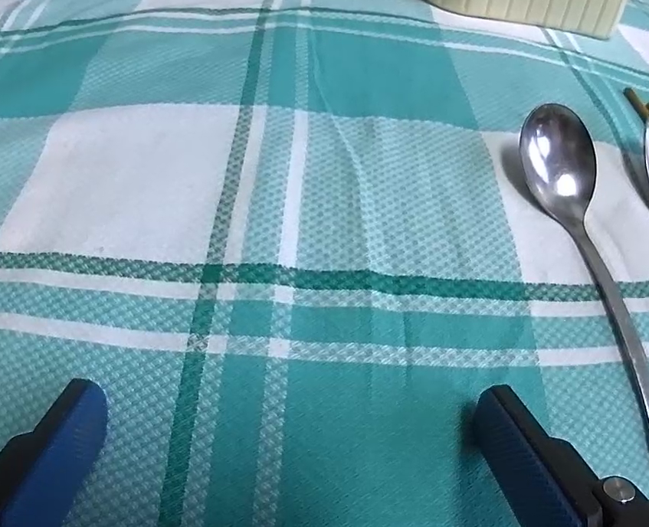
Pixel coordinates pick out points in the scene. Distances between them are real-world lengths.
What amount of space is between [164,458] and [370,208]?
0.096 m

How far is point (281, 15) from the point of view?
0.227m

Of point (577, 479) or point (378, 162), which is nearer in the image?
point (577, 479)

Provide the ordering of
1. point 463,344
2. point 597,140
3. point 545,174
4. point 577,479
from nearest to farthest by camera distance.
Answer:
point 577,479
point 463,344
point 545,174
point 597,140

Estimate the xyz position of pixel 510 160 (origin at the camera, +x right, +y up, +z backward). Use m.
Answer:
(0.073, 0.040, -0.173)

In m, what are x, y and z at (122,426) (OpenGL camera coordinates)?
(-0.049, -0.040, -0.104)

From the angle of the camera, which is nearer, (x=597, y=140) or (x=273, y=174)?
(x=273, y=174)

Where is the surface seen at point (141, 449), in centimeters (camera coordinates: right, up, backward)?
(-4.3, -4.5, -10.1)

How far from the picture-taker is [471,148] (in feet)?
0.571

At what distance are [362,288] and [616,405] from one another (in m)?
0.085

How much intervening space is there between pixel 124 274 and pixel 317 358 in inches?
2.40

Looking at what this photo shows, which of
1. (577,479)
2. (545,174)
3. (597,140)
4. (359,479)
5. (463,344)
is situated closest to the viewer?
(577,479)

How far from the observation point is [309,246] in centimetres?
14.0

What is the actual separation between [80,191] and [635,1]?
0.506 m

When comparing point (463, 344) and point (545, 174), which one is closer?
point (463, 344)

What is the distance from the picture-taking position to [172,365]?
0.377ft

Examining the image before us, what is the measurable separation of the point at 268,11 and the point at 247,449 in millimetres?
220

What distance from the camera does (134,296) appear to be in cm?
12.6

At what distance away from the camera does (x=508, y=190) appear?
16.2cm

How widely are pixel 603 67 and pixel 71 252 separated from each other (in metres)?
0.297

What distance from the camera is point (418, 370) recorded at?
0.120 metres

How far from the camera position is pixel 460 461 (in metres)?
0.107

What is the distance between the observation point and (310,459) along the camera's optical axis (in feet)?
0.343
